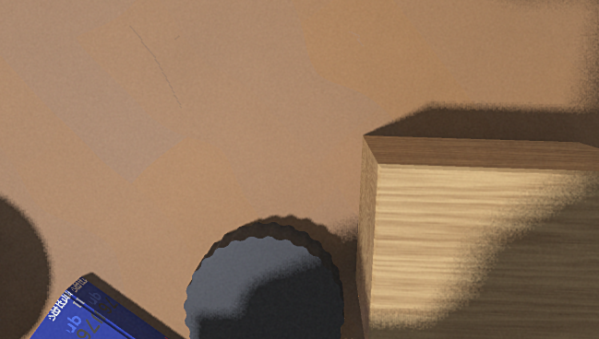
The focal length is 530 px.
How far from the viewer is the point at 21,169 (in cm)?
18.5

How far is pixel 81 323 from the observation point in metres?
0.182

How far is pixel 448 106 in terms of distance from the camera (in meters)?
0.174

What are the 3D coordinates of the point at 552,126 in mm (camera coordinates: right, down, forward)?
(84, -14, 174)

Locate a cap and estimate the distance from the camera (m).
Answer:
(265, 304), 0.174 m

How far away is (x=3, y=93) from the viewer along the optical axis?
7.08 inches

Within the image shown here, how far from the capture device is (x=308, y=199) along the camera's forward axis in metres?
0.182

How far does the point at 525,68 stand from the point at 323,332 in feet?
0.357

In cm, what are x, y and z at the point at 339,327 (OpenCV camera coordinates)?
(1.3, 5.2, 17.4)

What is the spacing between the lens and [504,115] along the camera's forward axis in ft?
0.570

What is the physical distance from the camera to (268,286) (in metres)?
0.172

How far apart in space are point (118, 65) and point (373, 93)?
0.280 ft

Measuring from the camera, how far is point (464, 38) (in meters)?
0.169

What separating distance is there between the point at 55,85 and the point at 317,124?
0.089 m

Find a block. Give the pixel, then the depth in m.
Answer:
(511, 251), 0.128 m

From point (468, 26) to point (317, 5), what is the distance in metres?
0.049
